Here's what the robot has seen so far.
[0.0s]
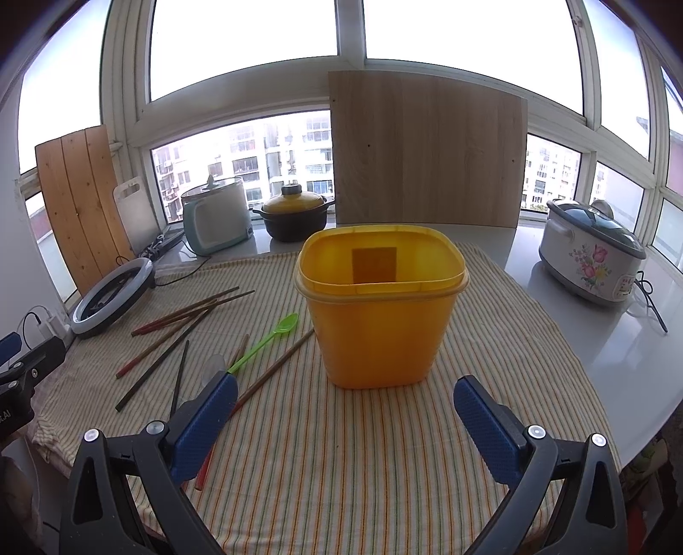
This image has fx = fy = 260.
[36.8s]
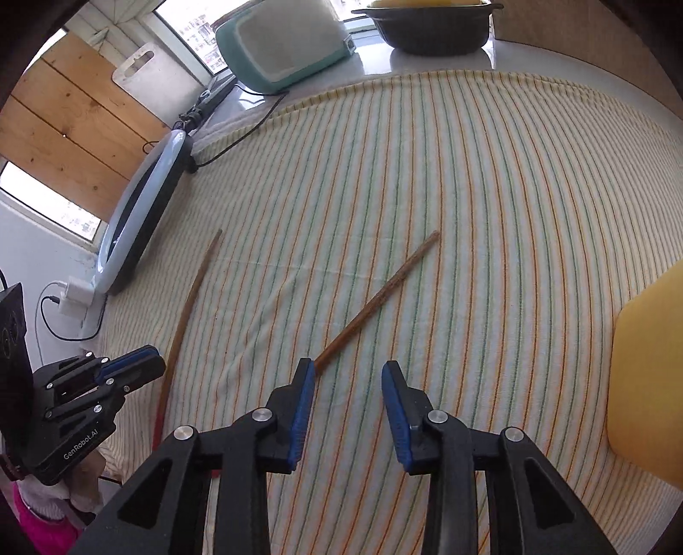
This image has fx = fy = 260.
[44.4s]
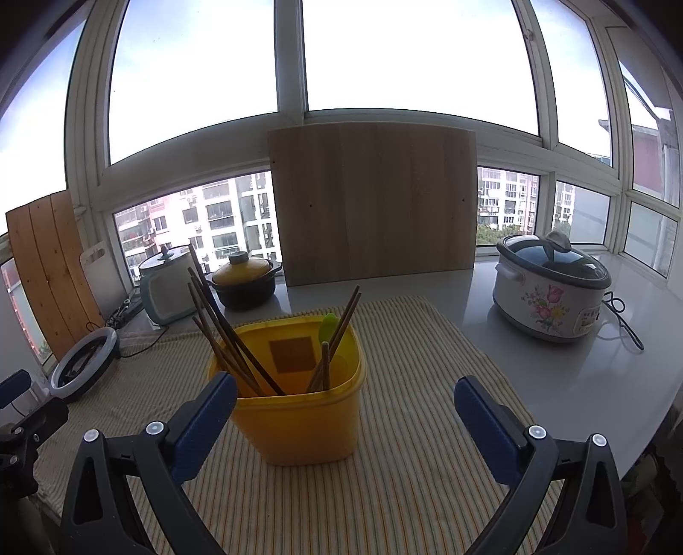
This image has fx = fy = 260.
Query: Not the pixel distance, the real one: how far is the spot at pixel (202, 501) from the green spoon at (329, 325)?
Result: 0.265 m
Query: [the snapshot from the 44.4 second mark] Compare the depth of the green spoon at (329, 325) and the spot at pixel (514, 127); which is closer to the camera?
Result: the green spoon at (329, 325)
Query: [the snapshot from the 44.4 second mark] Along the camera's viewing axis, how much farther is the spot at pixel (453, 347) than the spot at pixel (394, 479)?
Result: 0.196 m
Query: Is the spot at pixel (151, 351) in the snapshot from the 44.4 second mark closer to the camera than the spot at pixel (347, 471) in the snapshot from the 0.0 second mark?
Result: no
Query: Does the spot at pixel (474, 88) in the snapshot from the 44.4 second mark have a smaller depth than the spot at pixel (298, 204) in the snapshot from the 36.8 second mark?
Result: no
